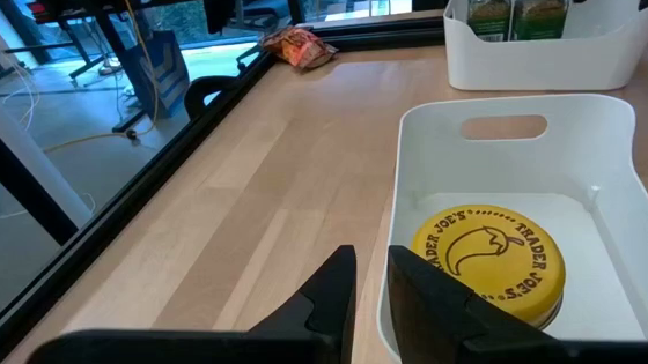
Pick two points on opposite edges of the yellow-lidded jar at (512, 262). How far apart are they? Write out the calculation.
True size ≈ 4.7 cm
Edge pixels: (439, 214), (562, 296)
Apparent size = √((562 - 439)² + (296 - 214)²) = 148 px
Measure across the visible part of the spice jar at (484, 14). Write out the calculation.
True size ≈ 4.3 cm
Edge pixels: (468, 14), (510, 14)
Apparent size = 510 - 468 = 42 px
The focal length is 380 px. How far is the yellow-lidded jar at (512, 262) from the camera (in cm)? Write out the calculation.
Depth = focal length · true size / apparent size = 380 · 4.7 / 148 = 12.1 cm
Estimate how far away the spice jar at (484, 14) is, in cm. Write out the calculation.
Depth = focal length · true size / apparent size = 380 · 4.3 / 42 = 38.9 cm
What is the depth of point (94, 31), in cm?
338.6
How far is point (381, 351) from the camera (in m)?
0.22
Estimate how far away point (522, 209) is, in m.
0.28
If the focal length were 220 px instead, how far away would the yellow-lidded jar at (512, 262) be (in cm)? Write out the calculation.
Depth = focal length · true size / apparent size = 220 · 4.7 / 148 = 7.0 cm
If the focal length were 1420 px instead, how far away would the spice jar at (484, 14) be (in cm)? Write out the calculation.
Depth = focal length · true size / apparent size = 1420 · 4.3 / 42 = 145.4 cm
